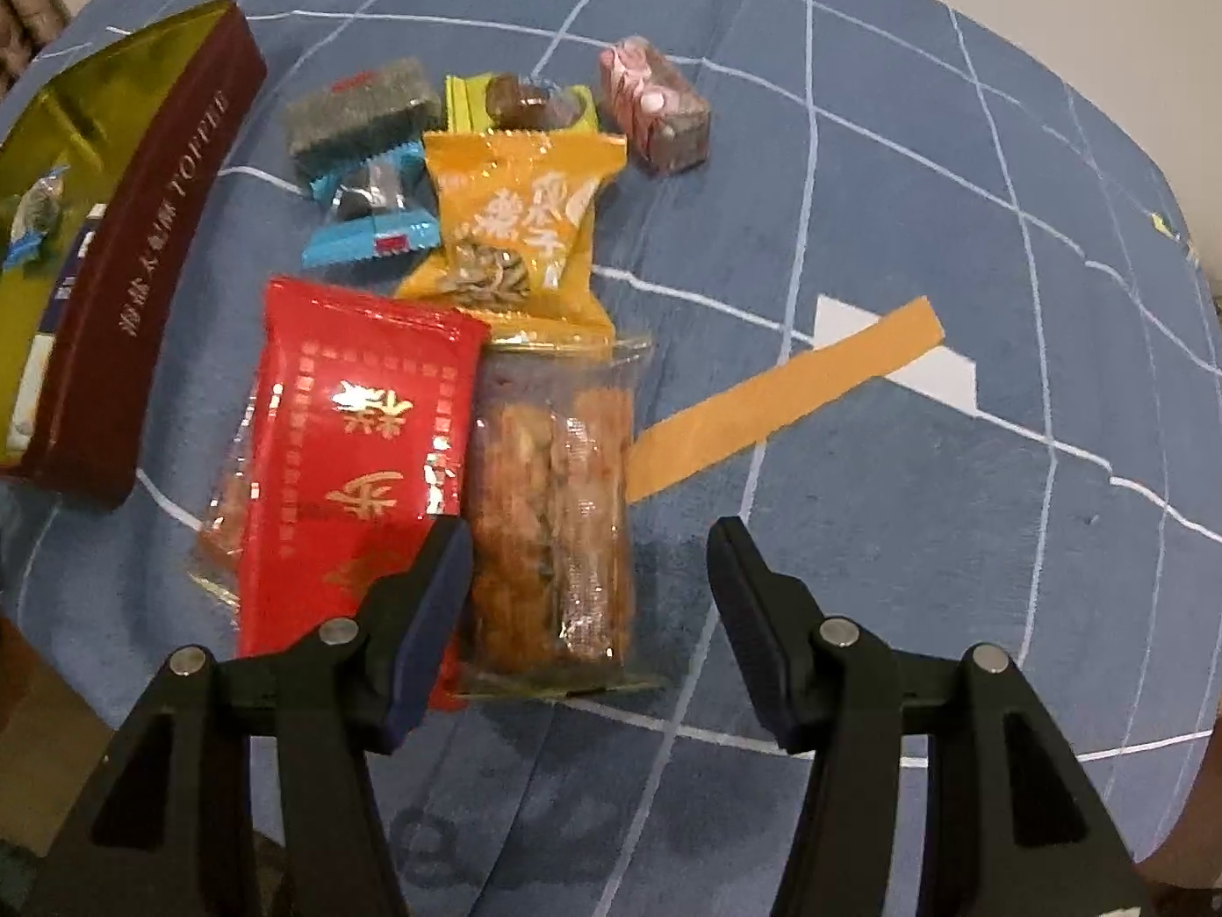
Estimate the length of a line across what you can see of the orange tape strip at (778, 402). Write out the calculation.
Physical span ≈ 1.7 cm
Edges: (764, 373), (789, 423)
Span in pixels = √((789 - 764)² + (423 - 373)²) = 56 px
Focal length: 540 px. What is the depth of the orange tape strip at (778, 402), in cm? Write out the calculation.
Depth = focal length · physical span / span in pixels = 540 · 1.7 / 56 = 16.4 cm
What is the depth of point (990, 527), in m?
0.145
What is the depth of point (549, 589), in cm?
12.4
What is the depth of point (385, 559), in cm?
11.5
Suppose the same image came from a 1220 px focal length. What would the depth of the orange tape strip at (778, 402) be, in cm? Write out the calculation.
Depth = focal length · physical span / span in pixels = 1220 · 1.7 / 56 = 37.0 cm
